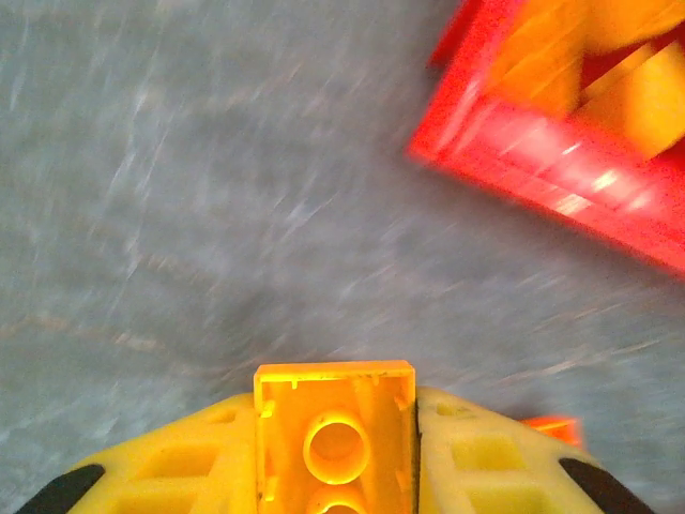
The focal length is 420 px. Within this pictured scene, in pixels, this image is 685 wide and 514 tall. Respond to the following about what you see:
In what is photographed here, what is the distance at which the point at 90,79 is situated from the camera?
5.86 inches

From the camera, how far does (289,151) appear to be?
158mm

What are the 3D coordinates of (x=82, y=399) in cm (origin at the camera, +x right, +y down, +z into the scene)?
(-8.1, 4.5, 13.4)

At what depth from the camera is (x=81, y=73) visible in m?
0.149

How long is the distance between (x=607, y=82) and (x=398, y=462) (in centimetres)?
15.8

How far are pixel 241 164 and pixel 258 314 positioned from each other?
0.180ft

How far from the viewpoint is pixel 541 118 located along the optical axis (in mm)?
127

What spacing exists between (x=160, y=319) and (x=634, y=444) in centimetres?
18.6

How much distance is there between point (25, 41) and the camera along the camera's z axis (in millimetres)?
147

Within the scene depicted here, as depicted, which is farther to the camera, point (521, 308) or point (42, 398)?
point (521, 308)

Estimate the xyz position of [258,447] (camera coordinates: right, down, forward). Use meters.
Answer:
(-0.013, 0.032, 0.070)

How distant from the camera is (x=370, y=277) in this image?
0.512ft

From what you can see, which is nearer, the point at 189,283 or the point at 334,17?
the point at 189,283

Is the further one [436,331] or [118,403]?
[436,331]

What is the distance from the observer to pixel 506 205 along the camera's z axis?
0.560ft

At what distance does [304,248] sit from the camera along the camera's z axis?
15.3cm

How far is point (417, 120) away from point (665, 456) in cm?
16.6

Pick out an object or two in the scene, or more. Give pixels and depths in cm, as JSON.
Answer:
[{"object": "yellow block", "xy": [335, 426], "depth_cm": 8.1}]
